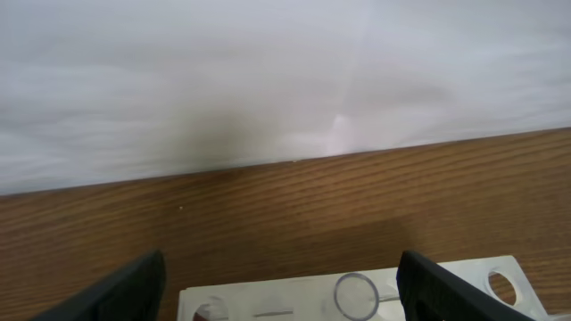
what's the gap in depth from pixel 315,279 to the wall @ 339,134
Use a full sentence.
The depth of the wall @ 339,134 minus the depth of pixel 315,279 comes out to 136 mm.
